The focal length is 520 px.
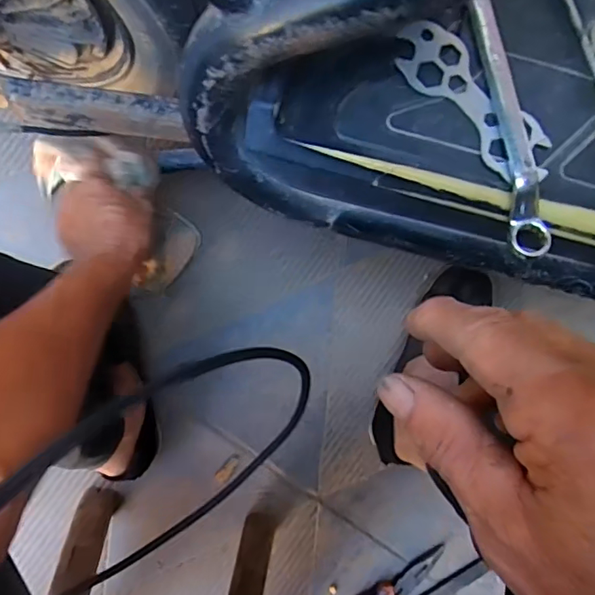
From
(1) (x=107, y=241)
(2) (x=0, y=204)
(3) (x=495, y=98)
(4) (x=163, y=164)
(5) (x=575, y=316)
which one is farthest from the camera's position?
(5) (x=575, y=316)

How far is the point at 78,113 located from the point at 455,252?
1.033 feet

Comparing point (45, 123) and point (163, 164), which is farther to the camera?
point (163, 164)

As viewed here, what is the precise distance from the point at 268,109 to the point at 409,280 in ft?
1.34

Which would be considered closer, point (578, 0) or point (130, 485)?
point (578, 0)

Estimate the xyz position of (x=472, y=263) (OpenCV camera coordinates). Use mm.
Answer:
(134, -26, 399)

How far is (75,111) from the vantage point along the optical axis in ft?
1.35

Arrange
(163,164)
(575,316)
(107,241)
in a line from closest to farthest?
1. (107,241)
2. (163,164)
3. (575,316)

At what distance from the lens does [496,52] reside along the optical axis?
1.099ft

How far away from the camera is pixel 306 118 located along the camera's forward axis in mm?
317

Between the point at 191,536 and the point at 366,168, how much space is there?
526 millimetres

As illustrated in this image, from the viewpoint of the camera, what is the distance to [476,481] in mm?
154

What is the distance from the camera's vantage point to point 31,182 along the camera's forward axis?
61.1 centimetres

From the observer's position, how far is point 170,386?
0.63 meters

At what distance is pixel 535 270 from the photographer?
0.40m

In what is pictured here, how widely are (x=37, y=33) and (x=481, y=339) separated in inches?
17.42

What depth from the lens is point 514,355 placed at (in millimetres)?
147

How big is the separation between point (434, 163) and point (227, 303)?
36.0 cm

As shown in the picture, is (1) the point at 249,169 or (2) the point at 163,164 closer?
(1) the point at 249,169

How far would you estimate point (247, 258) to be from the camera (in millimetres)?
627

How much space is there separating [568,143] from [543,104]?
0.102 feet

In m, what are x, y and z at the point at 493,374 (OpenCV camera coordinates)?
(0.057, 0.022, 0.150)

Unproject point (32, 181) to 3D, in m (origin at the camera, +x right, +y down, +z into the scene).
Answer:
(-0.311, -0.137, 0.611)
